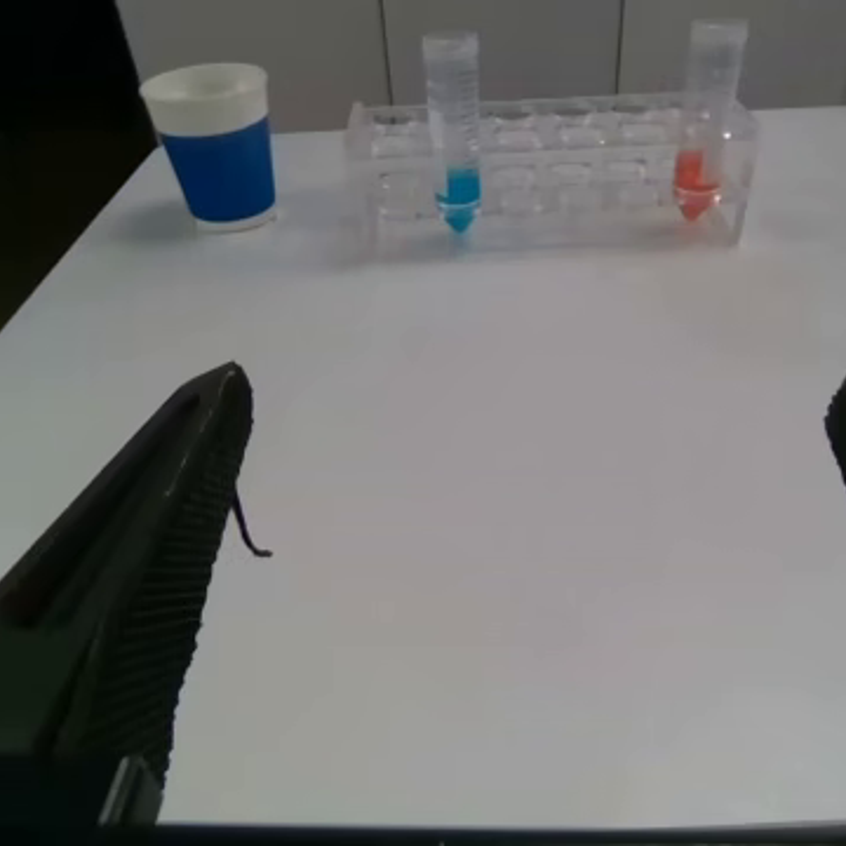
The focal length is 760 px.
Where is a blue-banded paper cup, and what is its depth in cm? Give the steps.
Location: (207, 97)
Edges: (203, 67), (213, 228)
Apparent size = √((213 - 203)² + (228 - 67)²) = 161 px
Actual size ≈ 10.4 cm
Distance = focal length × actual size / apparent size = 760 × 10.4 / 161 = 49.1 cm
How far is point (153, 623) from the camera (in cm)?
8.1
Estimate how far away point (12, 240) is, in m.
2.270
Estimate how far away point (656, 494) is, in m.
0.311
